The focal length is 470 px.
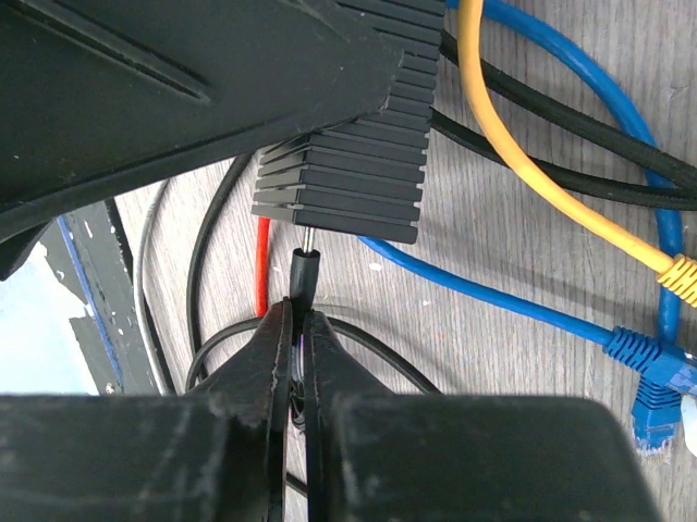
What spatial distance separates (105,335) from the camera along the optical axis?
1.247ft

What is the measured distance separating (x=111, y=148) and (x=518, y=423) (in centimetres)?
7.2

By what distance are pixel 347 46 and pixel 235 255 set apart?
0.667 ft

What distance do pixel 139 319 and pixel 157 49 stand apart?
30.6 centimetres

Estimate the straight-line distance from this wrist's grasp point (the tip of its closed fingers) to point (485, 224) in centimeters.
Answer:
9.4

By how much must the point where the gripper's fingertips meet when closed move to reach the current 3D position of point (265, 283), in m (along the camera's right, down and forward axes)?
(-0.033, -0.004, 0.121)

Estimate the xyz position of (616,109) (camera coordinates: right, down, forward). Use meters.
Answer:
(0.087, -0.049, 0.160)

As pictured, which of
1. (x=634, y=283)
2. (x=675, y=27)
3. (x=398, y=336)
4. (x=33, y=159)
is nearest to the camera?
(x=33, y=159)

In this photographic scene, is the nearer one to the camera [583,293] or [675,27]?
[675,27]

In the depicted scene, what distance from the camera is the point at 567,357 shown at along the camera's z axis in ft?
0.677

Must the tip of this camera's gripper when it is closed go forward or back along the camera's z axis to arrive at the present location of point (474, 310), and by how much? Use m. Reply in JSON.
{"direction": "forward", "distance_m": 0.069}

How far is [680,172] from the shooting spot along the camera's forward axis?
14.7 centimetres

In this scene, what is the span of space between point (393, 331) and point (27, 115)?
197 millimetres

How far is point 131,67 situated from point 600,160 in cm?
15.8

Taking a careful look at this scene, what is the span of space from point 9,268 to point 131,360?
0.259 meters

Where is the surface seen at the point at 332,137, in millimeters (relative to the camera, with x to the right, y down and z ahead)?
(-3, -25, 95)

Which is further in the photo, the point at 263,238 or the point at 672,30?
the point at 263,238

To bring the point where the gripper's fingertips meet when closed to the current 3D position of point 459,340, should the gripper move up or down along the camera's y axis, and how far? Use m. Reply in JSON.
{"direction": "down", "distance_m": 0.020}

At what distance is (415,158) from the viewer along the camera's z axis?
10.1cm

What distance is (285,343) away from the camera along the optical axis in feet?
0.354

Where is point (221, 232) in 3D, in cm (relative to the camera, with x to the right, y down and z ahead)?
(-7.5, -1.7, 27.3)

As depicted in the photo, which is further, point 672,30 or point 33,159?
point 672,30

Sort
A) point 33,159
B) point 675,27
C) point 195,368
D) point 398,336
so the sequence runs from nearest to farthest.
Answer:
point 33,159, point 675,27, point 398,336, point 195,368

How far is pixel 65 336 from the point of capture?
0.414 m

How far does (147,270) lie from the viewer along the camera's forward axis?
0.321 metres

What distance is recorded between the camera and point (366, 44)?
0.286ft

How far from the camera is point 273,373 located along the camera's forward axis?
8.9 centimetres
